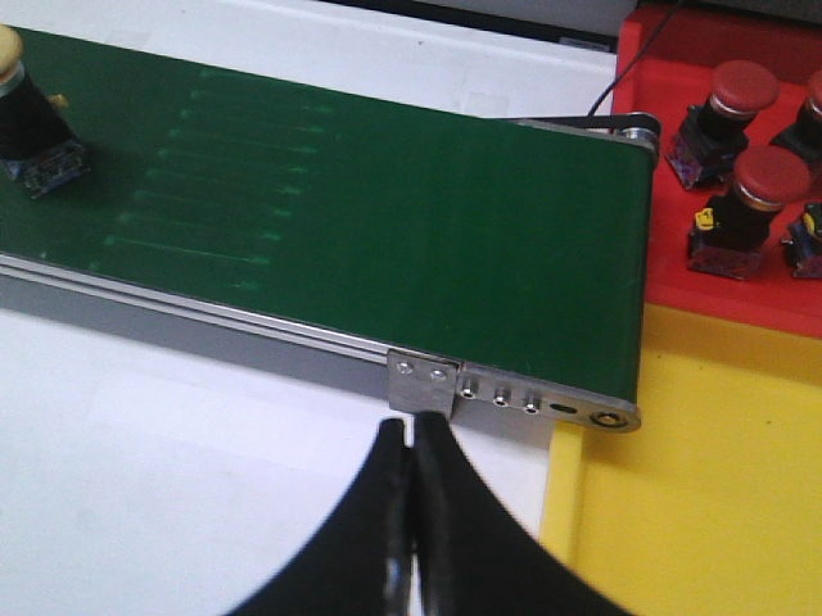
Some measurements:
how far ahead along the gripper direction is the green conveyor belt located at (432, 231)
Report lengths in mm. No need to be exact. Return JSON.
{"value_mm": 209}
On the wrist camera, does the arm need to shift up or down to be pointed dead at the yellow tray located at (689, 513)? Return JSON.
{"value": "down"}
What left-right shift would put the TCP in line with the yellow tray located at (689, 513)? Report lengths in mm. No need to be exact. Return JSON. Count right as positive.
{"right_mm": 134}
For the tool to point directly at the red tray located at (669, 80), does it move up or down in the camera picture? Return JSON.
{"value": "up"}
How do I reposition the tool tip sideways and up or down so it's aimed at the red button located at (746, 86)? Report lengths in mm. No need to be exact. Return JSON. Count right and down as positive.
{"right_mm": 188, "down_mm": -54}
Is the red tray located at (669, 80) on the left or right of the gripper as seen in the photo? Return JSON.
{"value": "right"}
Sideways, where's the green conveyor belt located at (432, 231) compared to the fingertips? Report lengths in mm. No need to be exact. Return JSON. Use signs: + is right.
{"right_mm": 8}
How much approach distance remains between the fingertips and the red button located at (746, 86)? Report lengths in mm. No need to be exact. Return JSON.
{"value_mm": 284}
